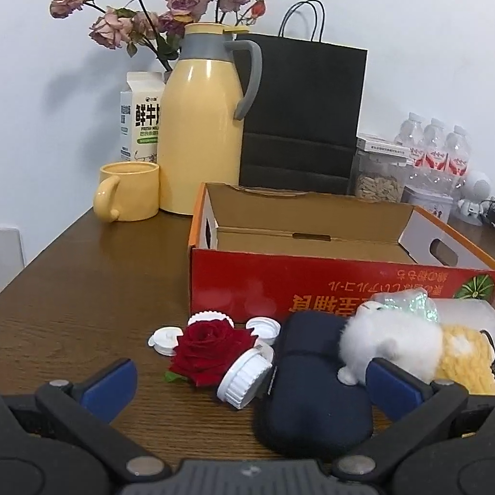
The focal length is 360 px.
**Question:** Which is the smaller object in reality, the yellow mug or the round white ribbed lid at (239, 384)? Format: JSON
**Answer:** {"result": "round white ribbed lid"}

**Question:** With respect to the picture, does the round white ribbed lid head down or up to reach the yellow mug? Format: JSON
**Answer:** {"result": "up"}

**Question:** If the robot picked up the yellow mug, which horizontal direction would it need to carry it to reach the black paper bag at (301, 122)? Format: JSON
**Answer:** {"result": "right"}

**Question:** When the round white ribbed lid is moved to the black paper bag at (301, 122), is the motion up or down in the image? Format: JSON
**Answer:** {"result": "up"}

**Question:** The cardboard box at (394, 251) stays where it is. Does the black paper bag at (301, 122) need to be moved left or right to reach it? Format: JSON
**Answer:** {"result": "right"}

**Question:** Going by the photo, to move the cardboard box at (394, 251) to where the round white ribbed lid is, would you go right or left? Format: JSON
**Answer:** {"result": "left"}

